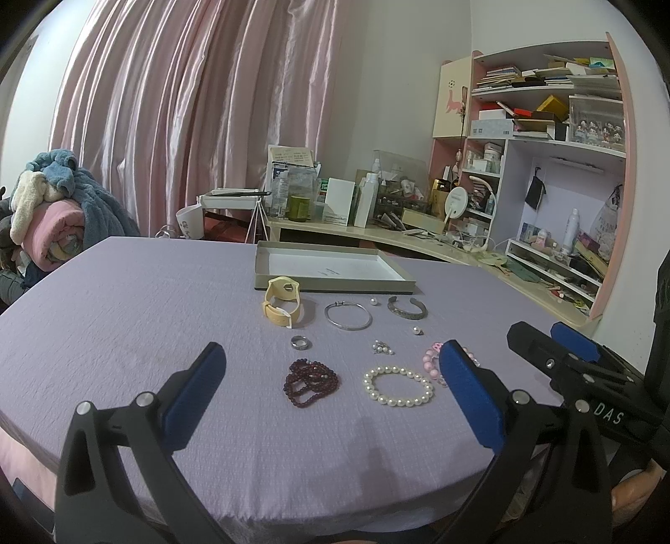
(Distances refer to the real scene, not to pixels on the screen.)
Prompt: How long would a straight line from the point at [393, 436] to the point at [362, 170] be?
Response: 131.9 cm

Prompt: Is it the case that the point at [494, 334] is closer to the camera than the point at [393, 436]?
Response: nope

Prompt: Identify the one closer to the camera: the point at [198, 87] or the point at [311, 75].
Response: the point at [198, 87]

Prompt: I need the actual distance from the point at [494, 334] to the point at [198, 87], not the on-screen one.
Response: 141.5 cm

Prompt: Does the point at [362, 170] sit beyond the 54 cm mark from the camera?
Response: yep

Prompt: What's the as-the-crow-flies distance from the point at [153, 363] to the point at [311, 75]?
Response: 136.3 cm

